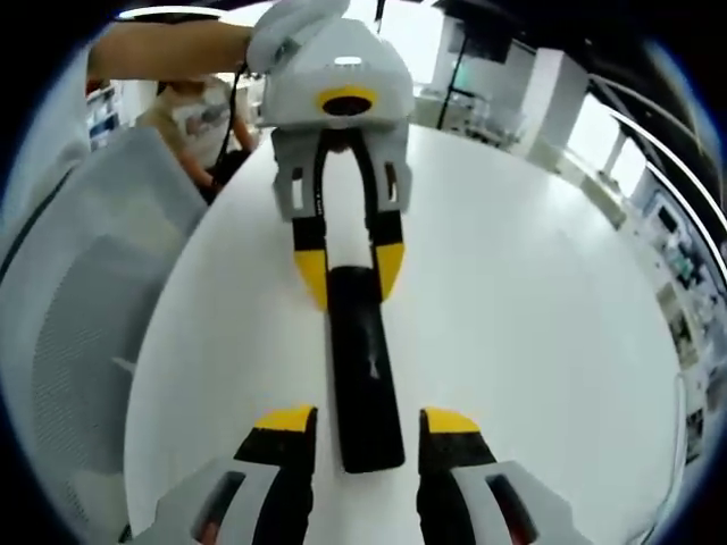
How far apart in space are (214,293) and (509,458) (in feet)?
0.926

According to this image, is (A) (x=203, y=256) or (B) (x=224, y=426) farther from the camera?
(A) (x=203, y=256)

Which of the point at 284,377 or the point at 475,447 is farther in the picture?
the point at 284,377

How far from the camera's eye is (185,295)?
176 millimetres

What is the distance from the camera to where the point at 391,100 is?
3.36 inches

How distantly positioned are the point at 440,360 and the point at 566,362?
158mm

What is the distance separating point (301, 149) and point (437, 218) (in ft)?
0.655

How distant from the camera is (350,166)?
0.342 meters

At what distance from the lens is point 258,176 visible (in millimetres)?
303

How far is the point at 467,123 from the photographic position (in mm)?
2008

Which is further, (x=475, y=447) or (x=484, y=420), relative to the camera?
(x=484, y=420)

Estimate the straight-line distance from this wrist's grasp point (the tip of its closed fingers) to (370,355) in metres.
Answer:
0.033

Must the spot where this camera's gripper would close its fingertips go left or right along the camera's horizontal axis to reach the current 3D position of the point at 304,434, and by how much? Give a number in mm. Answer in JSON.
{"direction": "left", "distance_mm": 34}

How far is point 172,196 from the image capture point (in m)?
0.207

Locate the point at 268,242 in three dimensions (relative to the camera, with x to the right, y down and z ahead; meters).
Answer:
(-0.097, -0.049, 0.225)

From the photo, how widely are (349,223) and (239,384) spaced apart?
0.632ft

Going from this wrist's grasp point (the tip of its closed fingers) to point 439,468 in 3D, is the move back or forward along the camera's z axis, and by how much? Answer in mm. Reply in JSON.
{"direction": "back", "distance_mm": 67}

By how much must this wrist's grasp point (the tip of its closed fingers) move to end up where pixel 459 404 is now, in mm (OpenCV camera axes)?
(58, 29, 26)

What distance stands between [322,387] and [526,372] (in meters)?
0.176

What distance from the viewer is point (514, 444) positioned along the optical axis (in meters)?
0.135

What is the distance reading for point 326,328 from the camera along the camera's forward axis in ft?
0.587

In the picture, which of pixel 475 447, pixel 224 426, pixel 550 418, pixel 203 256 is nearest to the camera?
pixel 475 447

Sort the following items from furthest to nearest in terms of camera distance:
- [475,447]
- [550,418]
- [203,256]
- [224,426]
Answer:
[203,256] → [550,418] → [224,426] → [475,447]

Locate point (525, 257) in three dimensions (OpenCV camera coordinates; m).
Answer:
(0.213, -0.045, 0.267)

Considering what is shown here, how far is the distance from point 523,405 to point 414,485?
0.112 m

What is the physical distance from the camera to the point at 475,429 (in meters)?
0.079

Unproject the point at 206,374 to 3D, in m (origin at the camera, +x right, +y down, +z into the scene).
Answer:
(-0.117, 0.061, 0.142)
